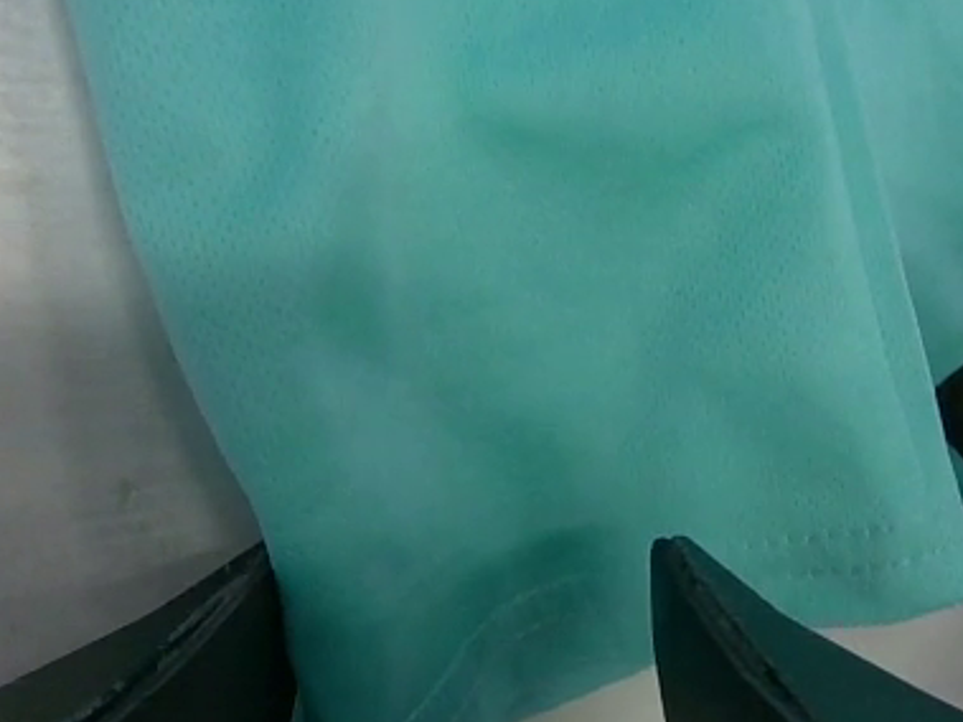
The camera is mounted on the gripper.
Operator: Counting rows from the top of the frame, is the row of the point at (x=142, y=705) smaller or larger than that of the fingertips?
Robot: Larger.
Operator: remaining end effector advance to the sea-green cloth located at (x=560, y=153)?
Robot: Roughly 0.051 meters.
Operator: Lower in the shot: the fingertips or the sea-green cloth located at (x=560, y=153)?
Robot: The fingertips.
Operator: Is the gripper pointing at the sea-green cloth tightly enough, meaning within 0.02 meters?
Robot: No.
